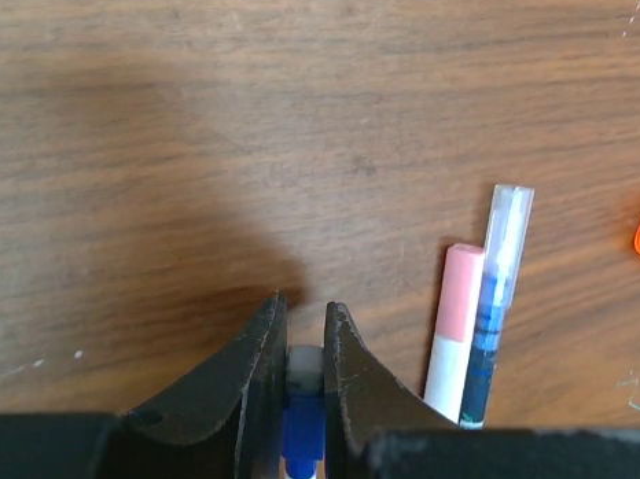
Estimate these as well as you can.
If you measured from the camera, would the point at (503,47) or the brown wooden tabletop near (161,56) be closer?
=> the brown wooden tabletop near (161,56)
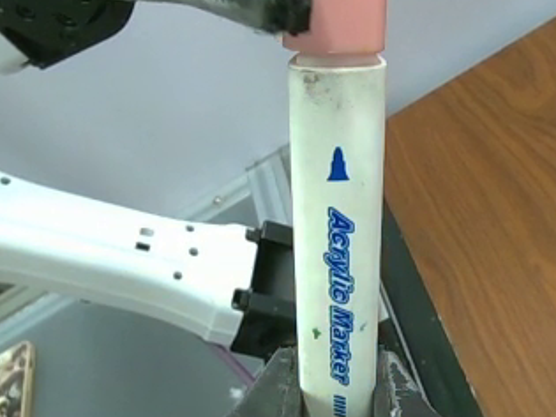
If you measured from the camera, would the white pen near (336,253) or the point at (76,359) be closer?
=> the white pen near (336,253)
